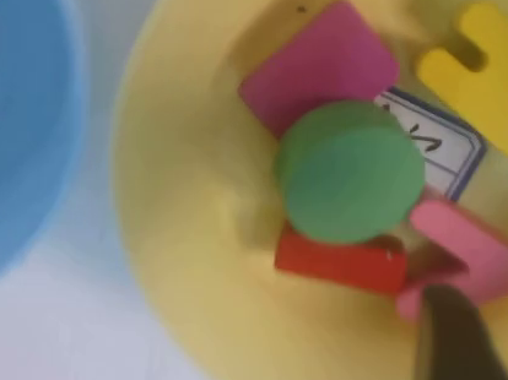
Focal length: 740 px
The way the green disc must go, vertically in the frame, to land at the yellow bowl @ x=195, y=299 is down.
To reach the yellow bowl @ x=195, y=299, the green disc would have to move horizontally in the image, toward the left.
Horizontal move in the image needed to bring the magenta square to the yellow bowl @ x=195, y=299: left.
The way the magenta square must go, vertically in the frame, to land at the yellow bowl @ x=195, y=299 is down.
